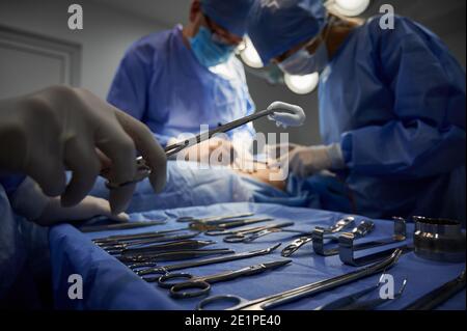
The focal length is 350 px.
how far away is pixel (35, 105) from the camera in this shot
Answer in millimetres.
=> 317 millimetres
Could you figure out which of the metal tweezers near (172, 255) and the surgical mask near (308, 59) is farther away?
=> The surgical mask
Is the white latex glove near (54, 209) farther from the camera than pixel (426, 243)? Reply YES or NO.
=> YES
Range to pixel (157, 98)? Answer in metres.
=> 0.995 metres
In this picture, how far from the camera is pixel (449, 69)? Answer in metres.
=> 0.711 metres
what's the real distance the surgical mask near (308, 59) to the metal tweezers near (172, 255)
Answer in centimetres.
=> 60.6 centimetres
